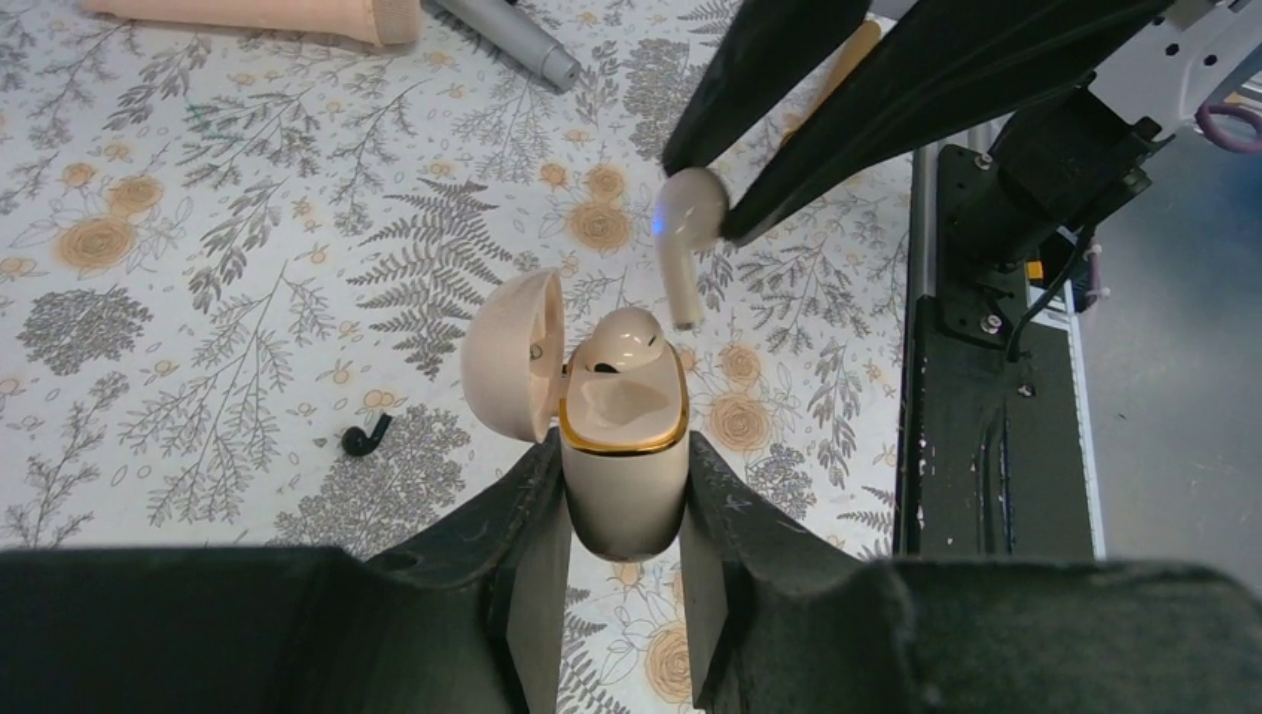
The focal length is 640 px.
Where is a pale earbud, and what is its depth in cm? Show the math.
Location: (689, 208)
Opposite edges: (669, 304), (700, 169)
Apparent span = √((700 - 669)² + (304 - 169)²) = 139 px
True span ≈ 2.6 cm
Depth = focal length · true span / apparent span = 640 · 2.6 / 139 = 12.0 cm
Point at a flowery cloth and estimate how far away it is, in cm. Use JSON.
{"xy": [282, 192], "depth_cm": 42.7}
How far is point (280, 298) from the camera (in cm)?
39.3
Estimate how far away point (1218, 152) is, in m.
0.634
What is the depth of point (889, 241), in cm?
50.4
